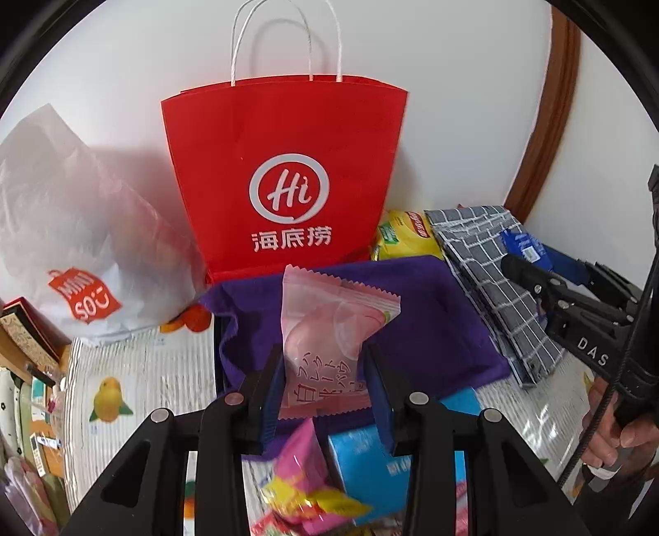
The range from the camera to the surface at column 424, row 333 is 12.3 in.
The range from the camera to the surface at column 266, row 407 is 2.8 in.
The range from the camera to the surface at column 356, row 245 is 12.9 in.
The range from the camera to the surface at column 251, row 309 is 12.7 in.
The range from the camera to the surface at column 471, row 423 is 2.5 in.
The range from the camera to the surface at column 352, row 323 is 4.0 in.
